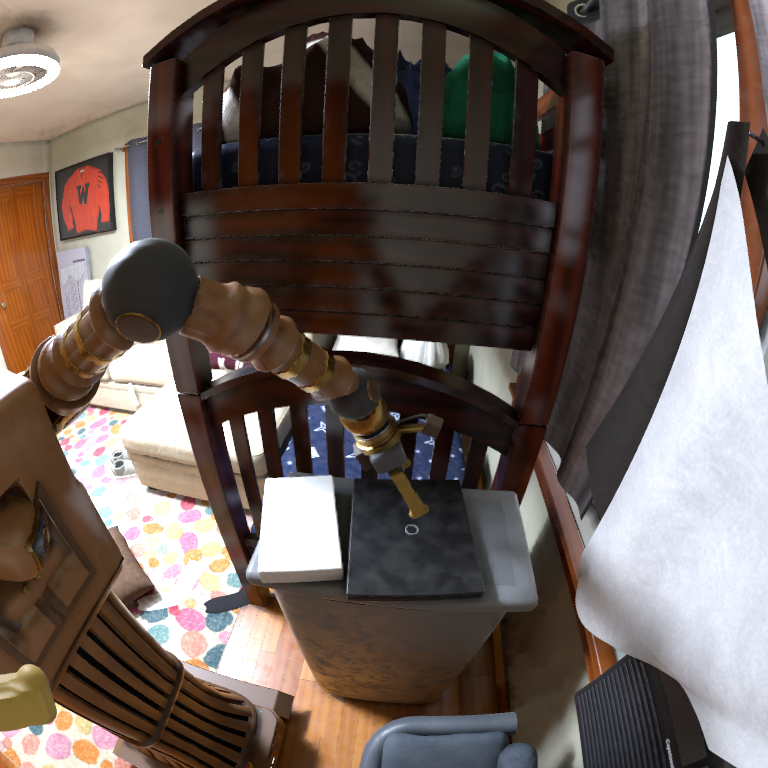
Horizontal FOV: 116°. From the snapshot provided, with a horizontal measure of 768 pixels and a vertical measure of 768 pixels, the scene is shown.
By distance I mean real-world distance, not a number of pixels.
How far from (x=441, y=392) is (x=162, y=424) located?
1.507 meters

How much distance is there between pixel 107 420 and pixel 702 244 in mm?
3276

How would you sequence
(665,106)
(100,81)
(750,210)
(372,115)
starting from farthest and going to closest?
1. (100,81)
2. (372,115)
3. (665,106)
4. (750,210)

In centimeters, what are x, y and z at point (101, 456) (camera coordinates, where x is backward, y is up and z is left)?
(-203.0, -48.7, 189.9)

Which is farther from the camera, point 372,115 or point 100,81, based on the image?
point 100,81

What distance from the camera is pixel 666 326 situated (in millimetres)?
357

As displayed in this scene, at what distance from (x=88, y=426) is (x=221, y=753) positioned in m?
2.579

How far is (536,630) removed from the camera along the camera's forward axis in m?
0.904

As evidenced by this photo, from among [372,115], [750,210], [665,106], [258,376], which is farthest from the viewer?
[258,376]

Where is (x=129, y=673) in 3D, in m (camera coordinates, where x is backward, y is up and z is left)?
(-0.428, -0.517, 0.455)

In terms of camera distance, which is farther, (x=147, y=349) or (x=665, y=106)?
(x=147, y=349)

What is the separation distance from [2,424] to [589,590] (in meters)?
0.756

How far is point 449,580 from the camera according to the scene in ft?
1.961

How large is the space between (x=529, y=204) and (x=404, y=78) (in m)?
0.590

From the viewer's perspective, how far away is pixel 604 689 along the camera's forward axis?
36.2 centimetres

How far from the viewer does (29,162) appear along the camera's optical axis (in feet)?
6.663

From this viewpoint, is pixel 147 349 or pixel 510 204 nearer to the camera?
pixel 510 204

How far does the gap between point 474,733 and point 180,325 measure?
80.3cm

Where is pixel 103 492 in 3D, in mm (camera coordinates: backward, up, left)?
(-1761, -644, 1664)

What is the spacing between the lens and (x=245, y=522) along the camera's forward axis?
3.816 feet

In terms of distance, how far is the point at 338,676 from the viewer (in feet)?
2.890

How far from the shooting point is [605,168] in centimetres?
58.8

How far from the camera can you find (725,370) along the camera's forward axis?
238mm
